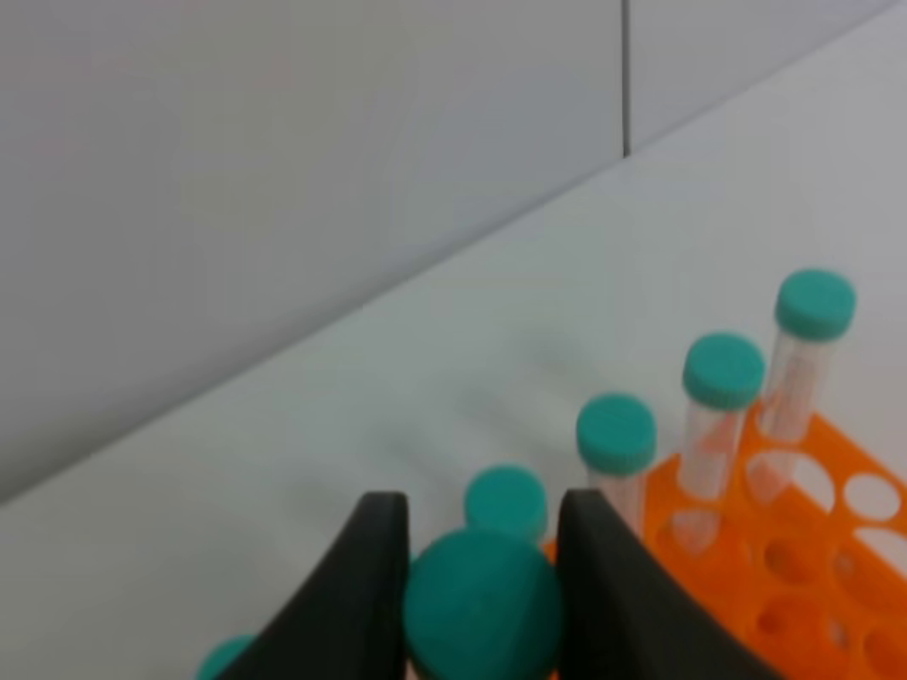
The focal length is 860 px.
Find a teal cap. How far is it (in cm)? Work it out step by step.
Location: (483, 615)
Edges: (404, 604), (561, 604)
Span in pixels = 561 − 404 = 157 px
True span ≈ 2.0 cm
Depth = focal length × true span / span in pixels = 860 × 2.0 / 157 = 11.0 cm
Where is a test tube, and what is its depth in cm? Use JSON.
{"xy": [615, 425], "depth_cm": 22.3}
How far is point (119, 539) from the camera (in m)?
0.354
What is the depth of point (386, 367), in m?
0.399
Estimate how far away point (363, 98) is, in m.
0.365
